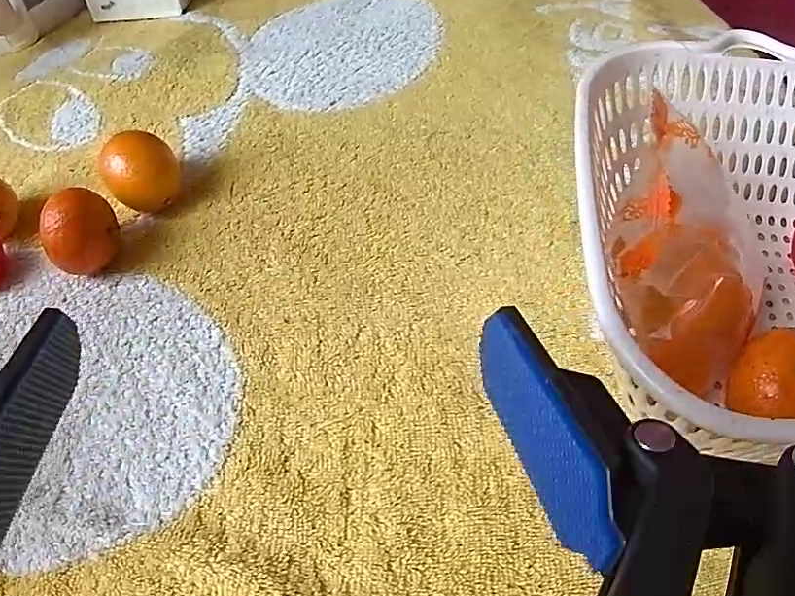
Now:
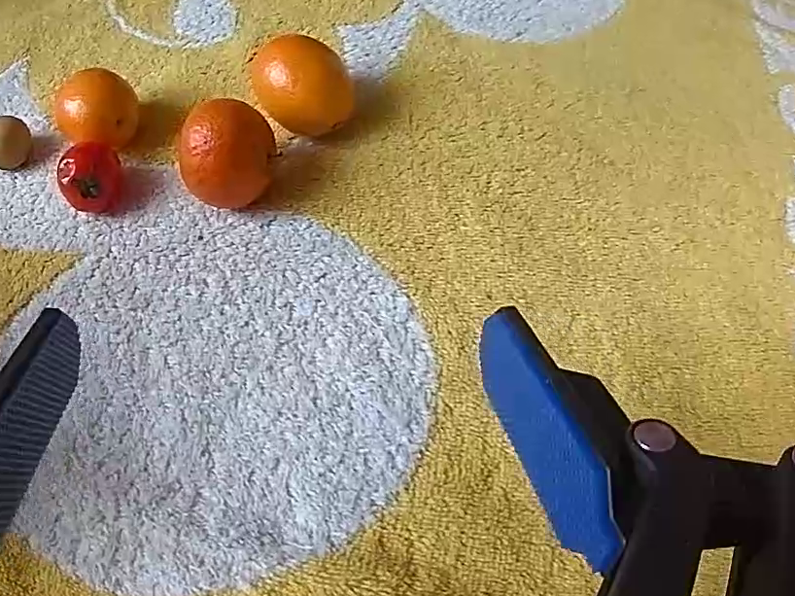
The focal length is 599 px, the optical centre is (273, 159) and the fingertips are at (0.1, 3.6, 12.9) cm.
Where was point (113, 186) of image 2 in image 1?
out of view
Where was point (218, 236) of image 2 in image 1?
[77, 298]
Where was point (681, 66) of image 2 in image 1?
[484, 105]
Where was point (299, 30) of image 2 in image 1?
[146, 126]
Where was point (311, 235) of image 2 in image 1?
[147, 289]
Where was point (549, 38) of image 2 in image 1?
[360, 102]
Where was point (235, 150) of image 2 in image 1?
[81, 228]
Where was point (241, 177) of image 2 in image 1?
[89, 249]
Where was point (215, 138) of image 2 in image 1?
[63, 219]
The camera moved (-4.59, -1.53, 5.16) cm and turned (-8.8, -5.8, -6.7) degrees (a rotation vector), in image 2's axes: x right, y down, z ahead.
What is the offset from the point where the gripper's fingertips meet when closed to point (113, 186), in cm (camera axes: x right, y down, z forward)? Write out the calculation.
Same point in image 1: out of view, so can't triangulate
Depth ≈ 23.2 cm
Right of the camera ≈ -6.4 cm
Down from the camera ≈ 1.0 cm
Offset = (right, down, depth) - fingertips = (-6.4, 1.0, 23.2) - (0.1, 3.6, 12.9) = (-6.5, -2.6, 10.3) cm
Between the fingers? no
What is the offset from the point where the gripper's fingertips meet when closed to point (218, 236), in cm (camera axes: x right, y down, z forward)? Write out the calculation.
Same point in image 1: (77, 298)
Lens distortion: too large to triangulate
Depth ≈ 21.8 cm
Right of the camera = (x - centre x) · depth / focal length = (218 - 273) · 21.8 / 599 = -2.0 cm
Down from the camera = (y - centre y) · depth / focal length = (236 - 159) · 21.8 / 599 = 2.8 cm
Offset = (right, down, depth) - fingertips = (-2.0, 2.8, 21.8) - (0.1, 3.6, 12.9) = (-2.1, -0.8, 8.9) cm
Between the fingers? no
